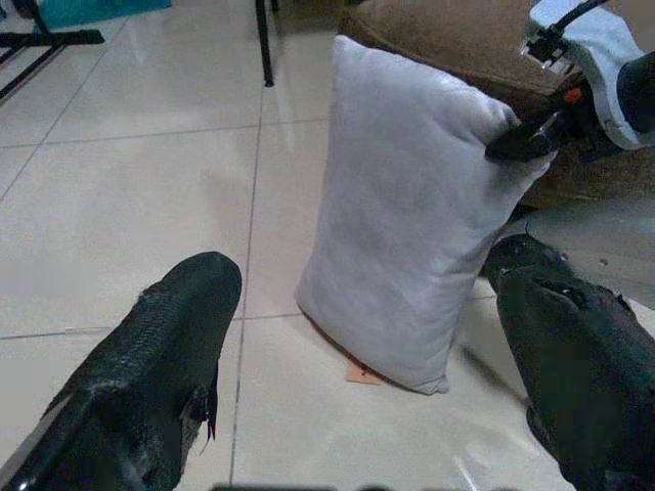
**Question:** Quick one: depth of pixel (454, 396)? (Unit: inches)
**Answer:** 23.8 inches

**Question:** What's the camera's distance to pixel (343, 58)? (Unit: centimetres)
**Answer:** 47.2 centimetres

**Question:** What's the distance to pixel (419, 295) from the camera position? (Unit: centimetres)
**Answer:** 50.5 centimetres

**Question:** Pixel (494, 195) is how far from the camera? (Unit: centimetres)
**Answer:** 41.4 centimetres

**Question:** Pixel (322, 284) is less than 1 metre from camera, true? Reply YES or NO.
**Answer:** YES

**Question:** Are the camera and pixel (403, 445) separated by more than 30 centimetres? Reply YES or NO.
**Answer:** YES

